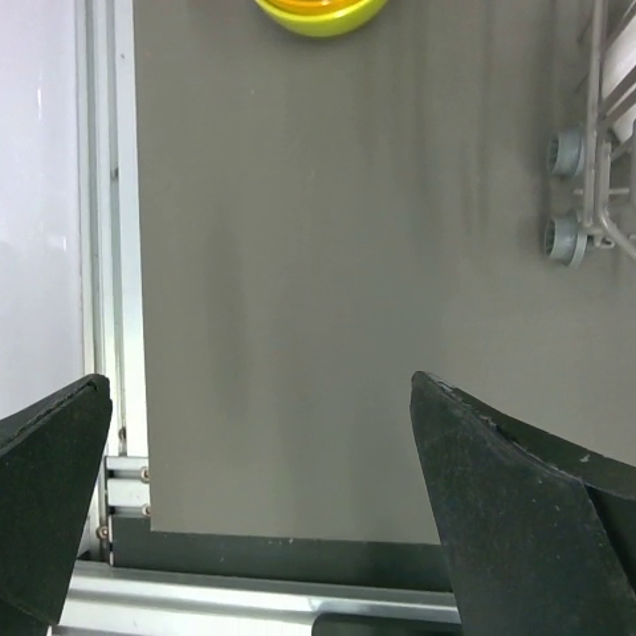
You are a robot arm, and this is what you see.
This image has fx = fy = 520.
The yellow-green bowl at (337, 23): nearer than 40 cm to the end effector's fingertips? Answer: yes
